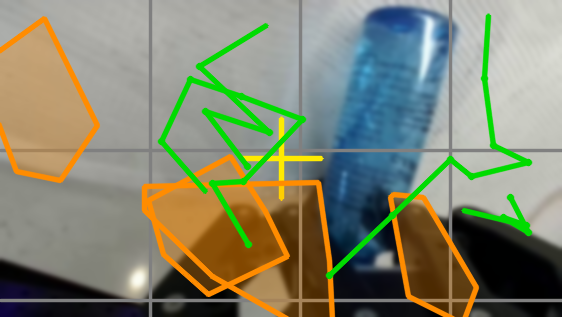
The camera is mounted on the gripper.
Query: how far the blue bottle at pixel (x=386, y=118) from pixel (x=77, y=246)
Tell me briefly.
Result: Somewhere around 16.3 centimetres.
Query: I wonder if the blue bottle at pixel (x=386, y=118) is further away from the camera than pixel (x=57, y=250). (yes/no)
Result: No
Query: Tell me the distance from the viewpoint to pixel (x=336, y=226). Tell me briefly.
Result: 12.9 centimetres, roughly.
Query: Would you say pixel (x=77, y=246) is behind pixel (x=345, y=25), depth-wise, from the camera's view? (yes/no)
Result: Yes
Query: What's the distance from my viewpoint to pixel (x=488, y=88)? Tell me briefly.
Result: Approximately 14.8 centimetres.
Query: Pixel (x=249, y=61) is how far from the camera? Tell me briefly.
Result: Roughly 12.7 centimetres.
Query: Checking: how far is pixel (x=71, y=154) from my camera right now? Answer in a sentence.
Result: Its depth is about 13.8 centimetres.
